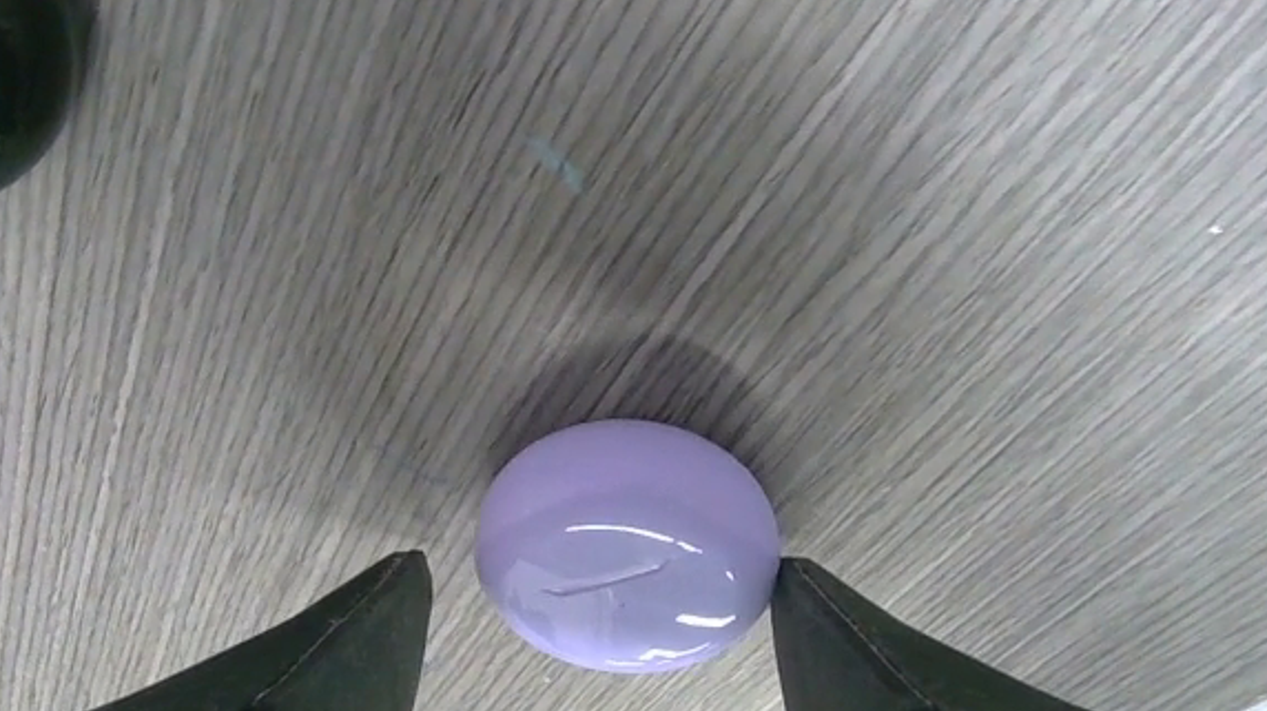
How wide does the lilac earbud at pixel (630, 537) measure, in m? 0.047 m
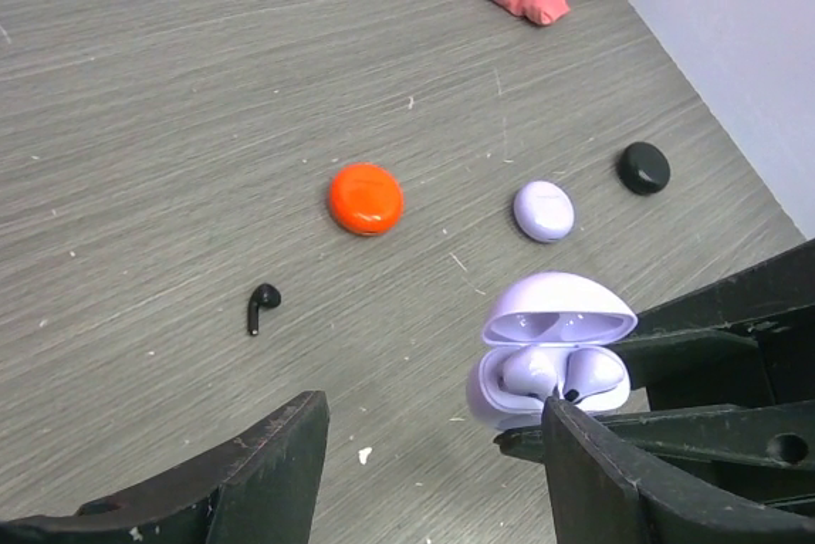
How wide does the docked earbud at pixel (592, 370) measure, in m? 0.017 m
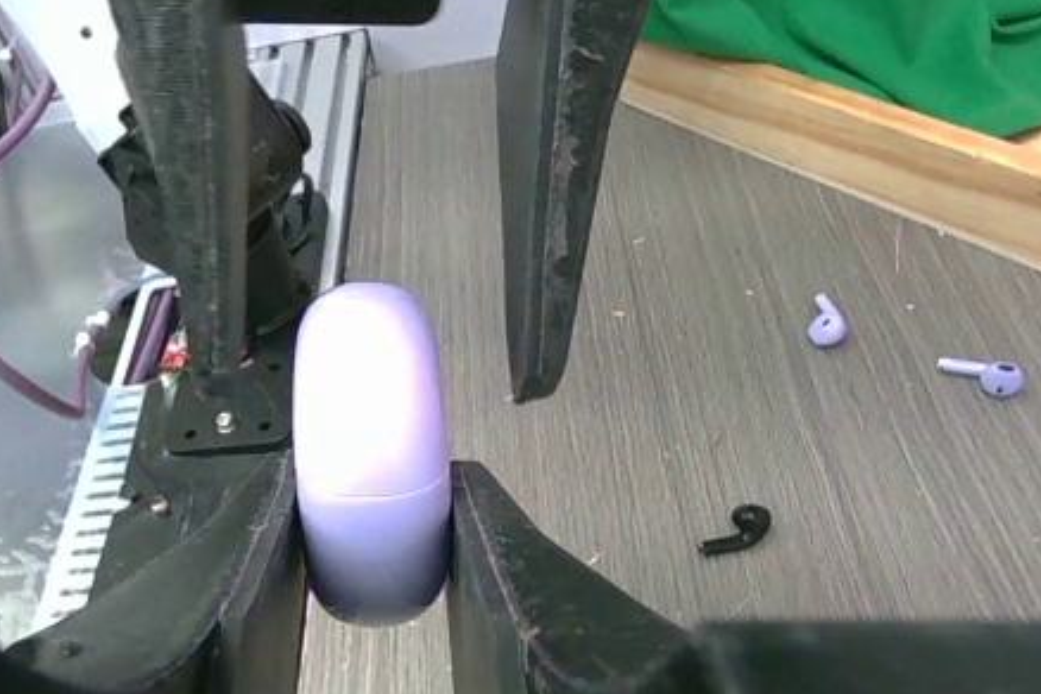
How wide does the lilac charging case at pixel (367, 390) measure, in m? 0.019 m
